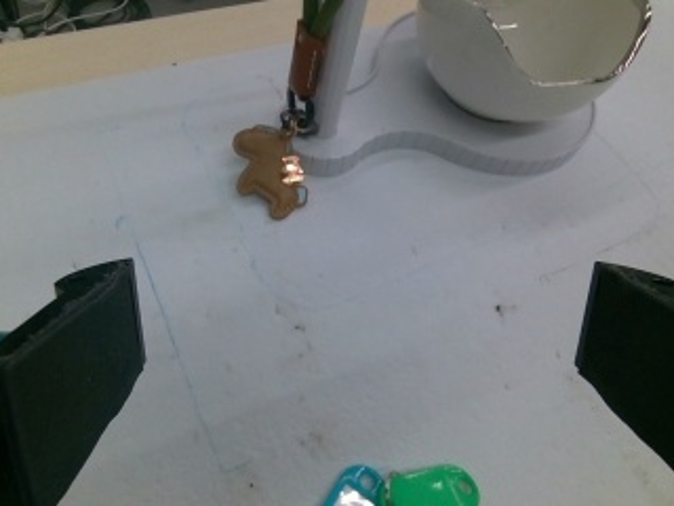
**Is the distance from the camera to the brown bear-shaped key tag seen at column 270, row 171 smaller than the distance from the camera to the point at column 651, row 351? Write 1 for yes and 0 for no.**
0

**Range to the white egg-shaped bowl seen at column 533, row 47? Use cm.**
approx. 32.3 cm

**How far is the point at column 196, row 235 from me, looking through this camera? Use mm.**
approx. 252 mm

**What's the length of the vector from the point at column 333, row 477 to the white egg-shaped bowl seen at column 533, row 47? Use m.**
approx. 0.304 m

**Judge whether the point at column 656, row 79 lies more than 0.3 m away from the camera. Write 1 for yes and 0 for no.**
1

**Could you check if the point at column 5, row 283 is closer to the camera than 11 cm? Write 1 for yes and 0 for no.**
0

